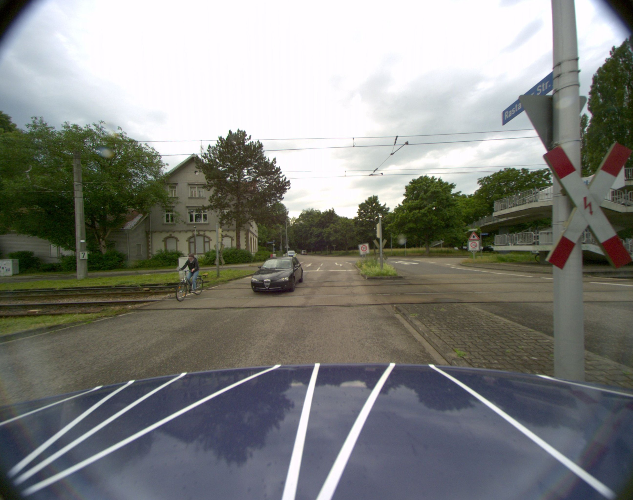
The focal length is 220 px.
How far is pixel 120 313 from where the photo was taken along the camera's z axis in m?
6.88

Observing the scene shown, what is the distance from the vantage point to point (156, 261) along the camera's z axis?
25.6m

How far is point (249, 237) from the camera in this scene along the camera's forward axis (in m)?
32.3

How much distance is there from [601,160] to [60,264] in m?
36.5

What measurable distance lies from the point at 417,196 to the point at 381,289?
116ft

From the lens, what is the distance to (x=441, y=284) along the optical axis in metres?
8.68

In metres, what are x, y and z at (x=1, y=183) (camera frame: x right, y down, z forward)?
(-26.50, -5.74, 18.63)

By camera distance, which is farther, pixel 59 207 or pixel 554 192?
pixel 59 207

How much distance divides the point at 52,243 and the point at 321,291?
28448 mm

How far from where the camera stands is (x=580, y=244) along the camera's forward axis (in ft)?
44.2

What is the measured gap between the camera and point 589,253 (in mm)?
14418

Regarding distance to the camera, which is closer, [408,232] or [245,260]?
[245,260]

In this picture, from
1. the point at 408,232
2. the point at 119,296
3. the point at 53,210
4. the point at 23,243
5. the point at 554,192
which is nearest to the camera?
the point at 119,296

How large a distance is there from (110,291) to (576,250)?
2835 centimetres

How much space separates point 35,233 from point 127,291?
19.5 meters

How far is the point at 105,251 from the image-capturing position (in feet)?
79.4

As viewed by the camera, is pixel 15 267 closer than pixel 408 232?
Yes

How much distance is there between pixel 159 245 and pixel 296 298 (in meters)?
29.8

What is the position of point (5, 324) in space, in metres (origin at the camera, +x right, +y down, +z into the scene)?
(-8.17, 1.89, 5.83)

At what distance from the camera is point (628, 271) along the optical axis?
37.5 feet

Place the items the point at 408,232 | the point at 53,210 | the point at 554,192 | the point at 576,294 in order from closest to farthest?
the point at 576,294 → the point at 554,192 → the point at 53,210 → the point at 408,232

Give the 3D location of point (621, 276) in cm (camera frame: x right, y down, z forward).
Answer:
(1321, 104, 968)

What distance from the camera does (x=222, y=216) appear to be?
103 ft
